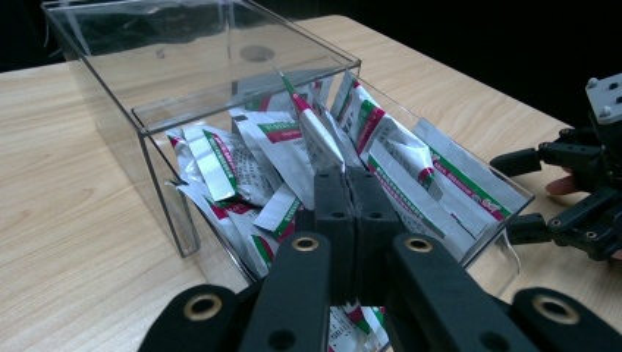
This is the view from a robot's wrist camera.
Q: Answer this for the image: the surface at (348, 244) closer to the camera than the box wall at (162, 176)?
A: yes
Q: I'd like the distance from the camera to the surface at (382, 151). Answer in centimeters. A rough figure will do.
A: 17 cm, roughly.
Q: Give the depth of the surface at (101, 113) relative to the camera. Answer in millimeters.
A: 228 mm.
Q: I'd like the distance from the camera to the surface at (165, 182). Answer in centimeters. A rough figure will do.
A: 17 cm or so.
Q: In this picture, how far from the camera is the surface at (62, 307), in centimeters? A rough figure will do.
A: The depth is 19 cm.
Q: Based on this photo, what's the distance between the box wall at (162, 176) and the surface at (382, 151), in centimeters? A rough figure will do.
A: The distance is about 11 cm.
